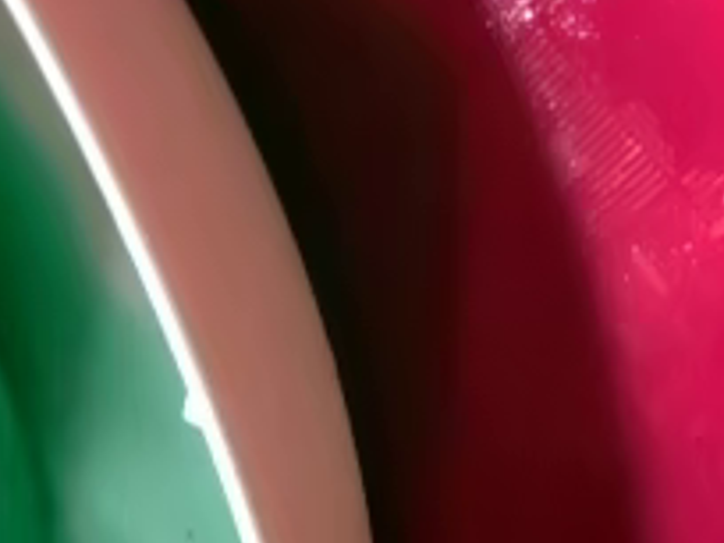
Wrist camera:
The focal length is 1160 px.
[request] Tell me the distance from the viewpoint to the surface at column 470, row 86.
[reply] 7.6 centimeters.
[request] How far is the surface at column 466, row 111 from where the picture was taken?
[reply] 7.7 centimeters from the camera.
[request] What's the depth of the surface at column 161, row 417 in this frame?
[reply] Maybe 10.0 centimeters.
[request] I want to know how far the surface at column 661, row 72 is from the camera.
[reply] Estimated at 6.8 centimeters.
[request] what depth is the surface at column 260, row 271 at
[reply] Close to 7.6 centimeters.
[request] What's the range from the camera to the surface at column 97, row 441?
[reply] It's about 10.7 centimeters away.
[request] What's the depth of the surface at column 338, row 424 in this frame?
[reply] Looks like 8.1 centimeters.
